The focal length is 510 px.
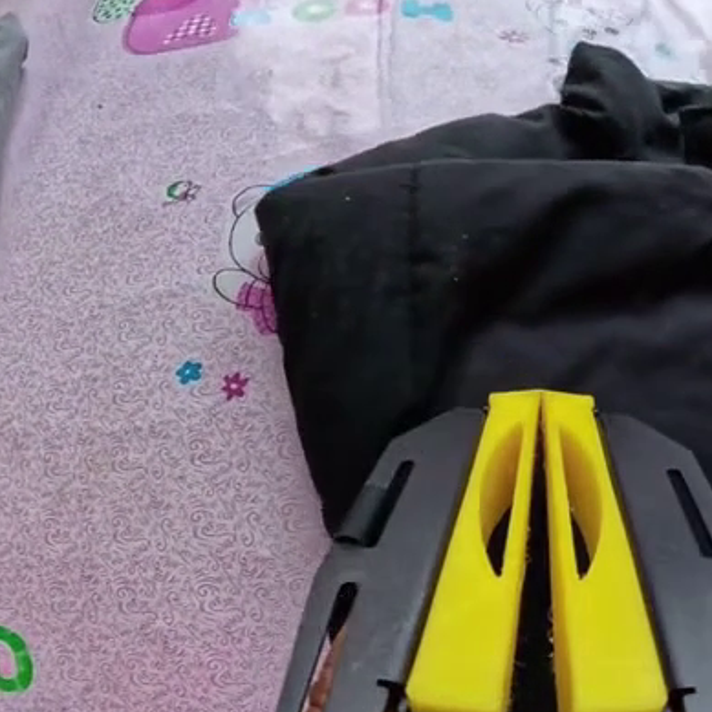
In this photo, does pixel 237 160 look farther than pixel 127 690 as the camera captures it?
Yes

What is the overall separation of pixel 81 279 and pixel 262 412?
0.587 ft

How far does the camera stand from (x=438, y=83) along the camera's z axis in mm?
407

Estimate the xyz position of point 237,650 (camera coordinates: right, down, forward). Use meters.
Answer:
(-0.074, 0.156, 0.257)

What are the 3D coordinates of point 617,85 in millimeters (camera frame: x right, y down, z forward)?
(182, -212, 326)

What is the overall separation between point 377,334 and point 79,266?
0.25 metres

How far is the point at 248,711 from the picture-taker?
0.799 feet

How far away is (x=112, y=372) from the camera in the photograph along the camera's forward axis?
32.8 cm

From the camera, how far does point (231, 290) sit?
0.34m

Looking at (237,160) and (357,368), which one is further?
(237,160)

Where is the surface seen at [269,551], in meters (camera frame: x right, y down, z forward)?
(-0.052, 0.106, 0.277)

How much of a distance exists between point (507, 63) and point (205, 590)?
1.540ft

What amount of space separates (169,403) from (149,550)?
87mm

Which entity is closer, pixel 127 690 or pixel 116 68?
pixel 127 690

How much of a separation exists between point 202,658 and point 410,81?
0.44 metres

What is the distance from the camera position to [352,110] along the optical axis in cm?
39.8

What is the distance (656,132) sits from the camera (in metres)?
0.32

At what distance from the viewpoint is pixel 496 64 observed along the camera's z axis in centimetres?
41.4

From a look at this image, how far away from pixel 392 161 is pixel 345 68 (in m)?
0.17

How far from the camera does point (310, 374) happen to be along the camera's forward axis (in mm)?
267

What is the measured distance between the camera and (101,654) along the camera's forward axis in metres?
0.26
